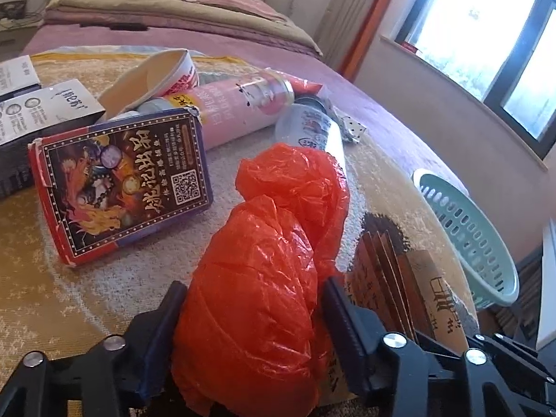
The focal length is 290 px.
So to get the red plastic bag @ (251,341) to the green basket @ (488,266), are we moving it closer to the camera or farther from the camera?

farther

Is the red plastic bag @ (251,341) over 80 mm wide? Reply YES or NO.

NO.

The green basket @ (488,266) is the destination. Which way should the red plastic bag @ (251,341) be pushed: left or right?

right

